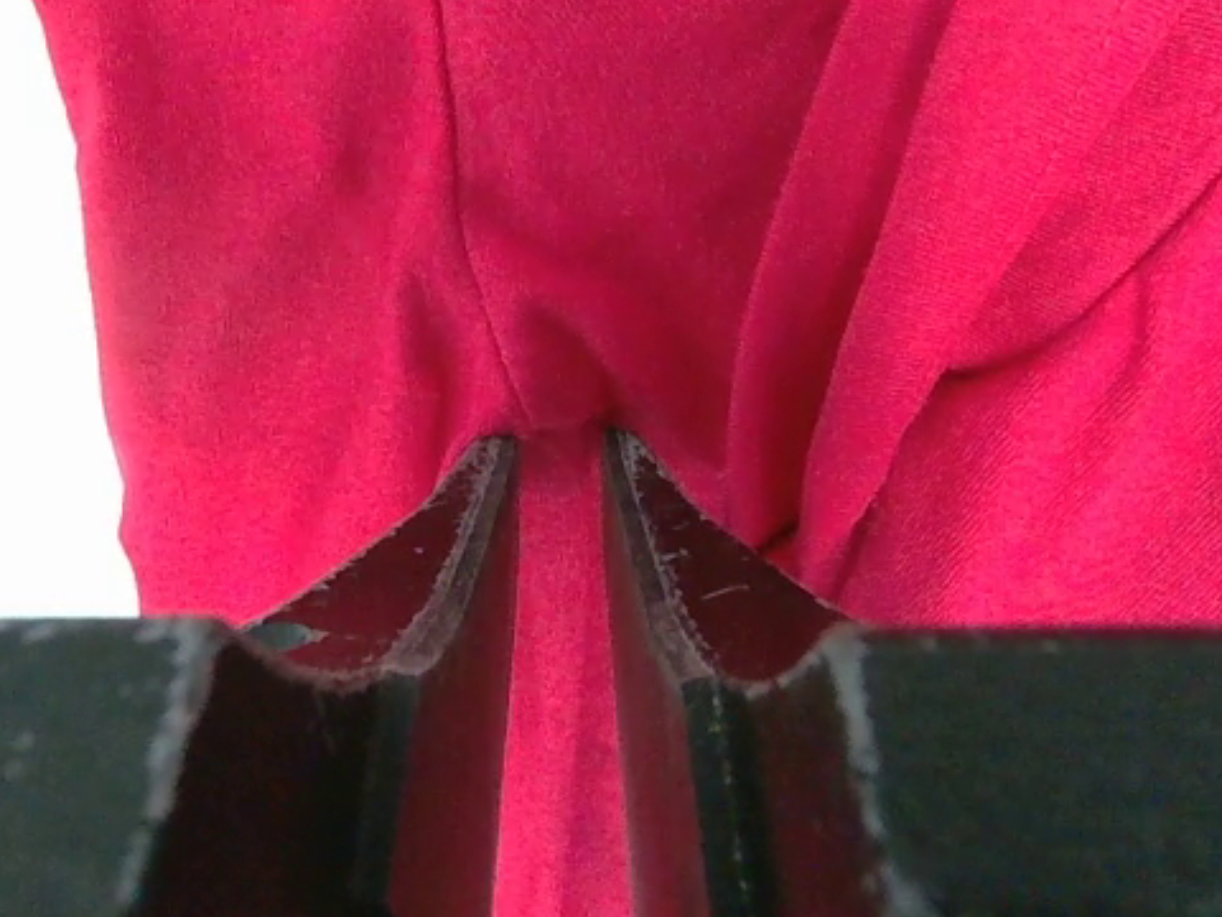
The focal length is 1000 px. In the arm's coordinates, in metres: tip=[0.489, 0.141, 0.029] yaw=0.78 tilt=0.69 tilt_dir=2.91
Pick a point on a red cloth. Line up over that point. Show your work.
Red cloth: at (851, 110)
Where the gripper would land: (558, 453)
Gap right in the image ~ 0.040 m
Gap up in the image ~ 0.052 m
Image right, in the arm's axes = (cos(yaw), sin(yaw)) = (cos(0.78), sin(0.78)) = (0.711, 0.703)
Image up, in the arm's axes = (-sin(yaw), cos(yaw)) = (-0.703, 0.711)
Move = gap right * image right + gap up * image up = 0.040 * (0.711, 0.703) + 0.052 * (-0.703, 0.711) = (-0.008, 0.065) m
New position = tip + move = (0.489, 0.141) + (-0.008, 0.065) = (0.481, 0.206) m
Length of the move = sqrt((-0.008)**2 + 0.065**2) = 0.065 m
Already lined up (within 0.02 m)? 0.065 >= 0.02, so no
